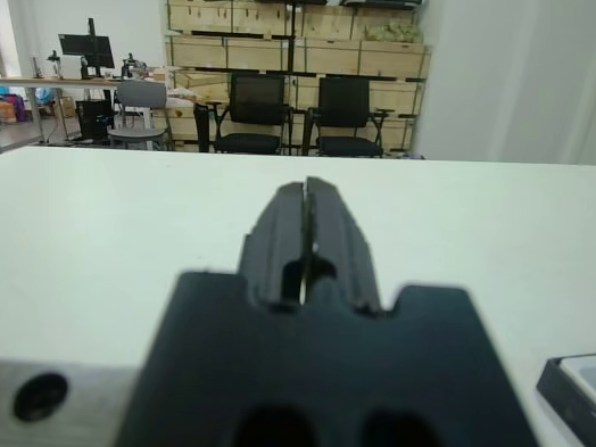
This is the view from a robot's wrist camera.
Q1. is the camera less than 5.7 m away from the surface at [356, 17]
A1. yes

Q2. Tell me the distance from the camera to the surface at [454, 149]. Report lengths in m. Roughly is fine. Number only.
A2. 2.9

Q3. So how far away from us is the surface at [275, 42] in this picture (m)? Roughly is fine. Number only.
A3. 2.9

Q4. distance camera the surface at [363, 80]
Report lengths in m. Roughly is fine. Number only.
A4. 2.8

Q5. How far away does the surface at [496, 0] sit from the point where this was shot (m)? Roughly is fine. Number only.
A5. 2.5

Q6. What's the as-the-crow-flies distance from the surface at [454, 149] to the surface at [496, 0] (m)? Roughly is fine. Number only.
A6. 1.1

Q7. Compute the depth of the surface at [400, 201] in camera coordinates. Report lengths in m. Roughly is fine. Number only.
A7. 0.5

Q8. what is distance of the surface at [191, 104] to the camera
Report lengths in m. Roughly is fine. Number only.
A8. 2.7

